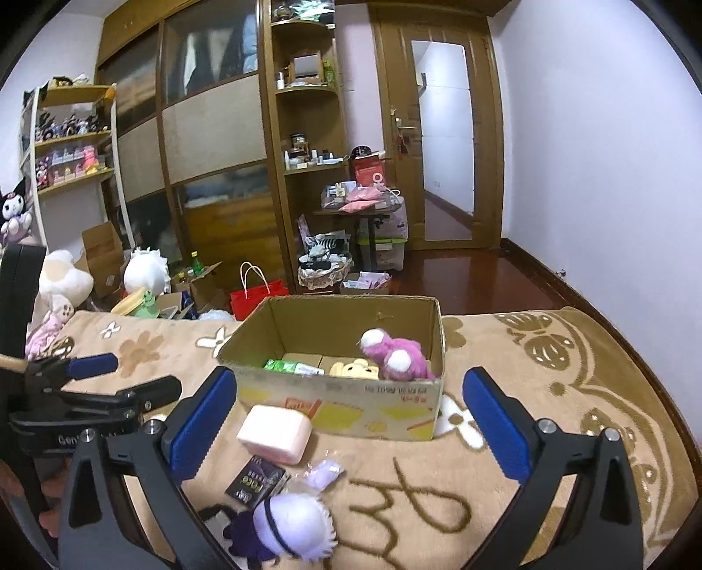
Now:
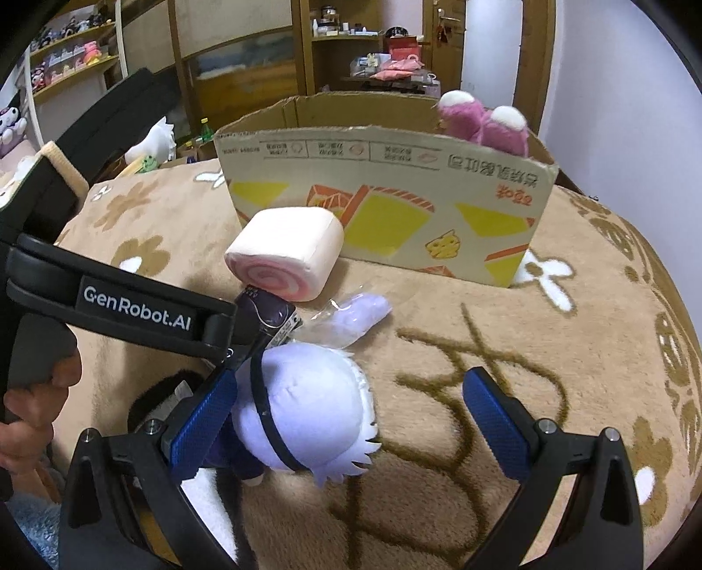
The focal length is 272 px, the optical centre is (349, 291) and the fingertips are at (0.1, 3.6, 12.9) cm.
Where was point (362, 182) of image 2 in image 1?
[317, 397]
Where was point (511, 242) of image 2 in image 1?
[421, 420]
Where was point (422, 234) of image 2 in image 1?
[361, 421]
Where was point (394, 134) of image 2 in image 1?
[330, 378]
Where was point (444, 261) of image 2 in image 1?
[379, 432]
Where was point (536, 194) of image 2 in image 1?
[428, 396]
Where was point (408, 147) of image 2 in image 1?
[339, 384]
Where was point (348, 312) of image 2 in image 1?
[316, 476]
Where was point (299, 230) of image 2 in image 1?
[282, 428]
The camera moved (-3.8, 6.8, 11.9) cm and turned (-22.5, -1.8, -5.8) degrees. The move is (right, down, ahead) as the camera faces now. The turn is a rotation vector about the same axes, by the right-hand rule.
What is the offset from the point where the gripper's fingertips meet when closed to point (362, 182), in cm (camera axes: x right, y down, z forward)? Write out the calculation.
Match in image 1: (317, 397)
Lens distortion: too large to triangulate
Depth by eye ≈ 16.3 cm
Right of the camera ≈ 0.8 cm
Down from the camera ≈ -7.0 cm
Offset = (right, down, depth) - fingertips = (0.8, -7.0, 16.3) - (0.1, 3.6, 12.9) = (0.7, -10.6, 3.4) cm
Between the fingers? no
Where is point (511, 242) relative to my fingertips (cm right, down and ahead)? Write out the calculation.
Match in image 1: (421, 420)
Lens distortion: too large to triangulate
Depth by eye ≈ 16.2 cm
Right of the camera ≈ 11.2 cm
Down from the camera ≈ -3.4 cm
Offset = (right, down, depth) - fingertips = (11.2, -3.4, 16.2) - (0.1, 3.6, 12.9) = (11.1, -7.0, 3.3) cm
Between the fingers? no
